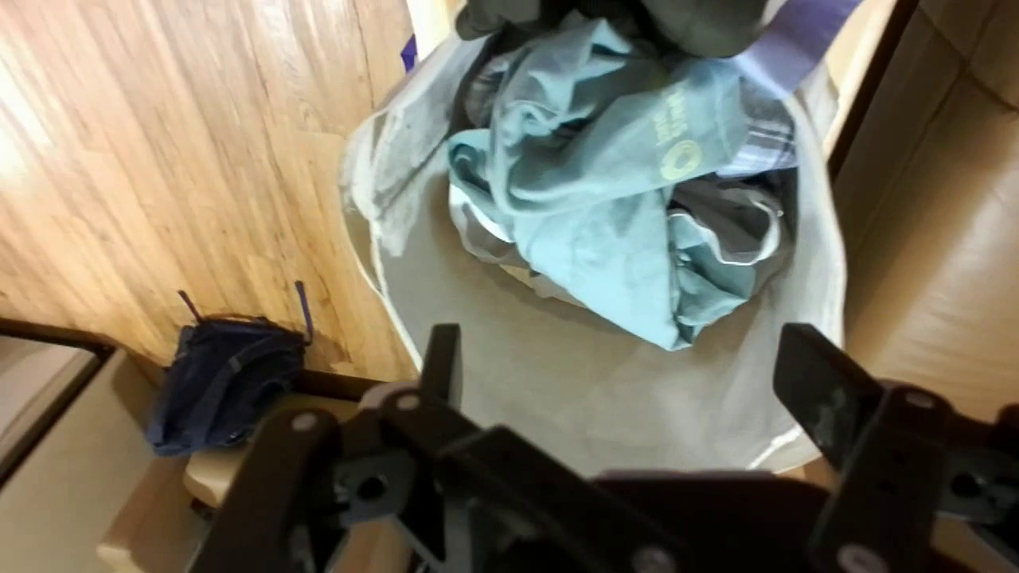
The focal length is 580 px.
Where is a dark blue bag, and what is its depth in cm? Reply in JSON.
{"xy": [227, 382], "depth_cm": 176.9}
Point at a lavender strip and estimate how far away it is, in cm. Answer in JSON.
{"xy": [795, 47], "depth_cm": 27.0}
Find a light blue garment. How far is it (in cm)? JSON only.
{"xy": [590, 231], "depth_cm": 40.0}
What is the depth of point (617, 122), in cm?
30.6
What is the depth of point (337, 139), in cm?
136.8
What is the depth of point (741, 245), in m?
0.45
